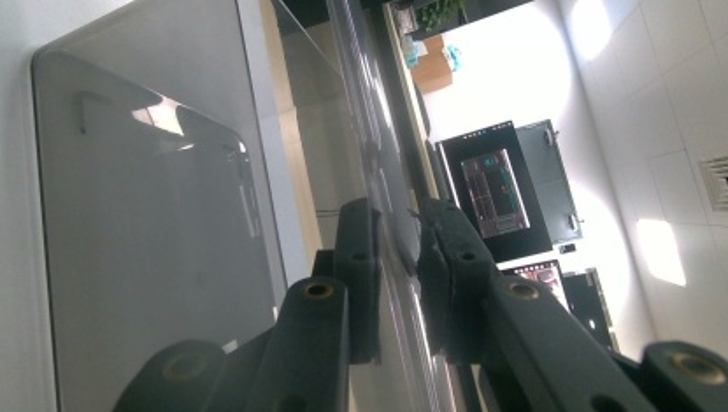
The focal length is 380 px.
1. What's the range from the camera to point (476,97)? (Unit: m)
4.098m
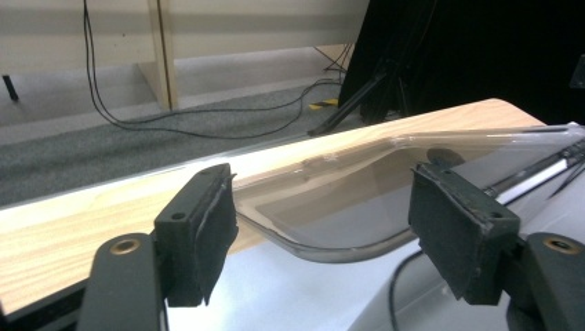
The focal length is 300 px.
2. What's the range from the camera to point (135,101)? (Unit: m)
1.343m
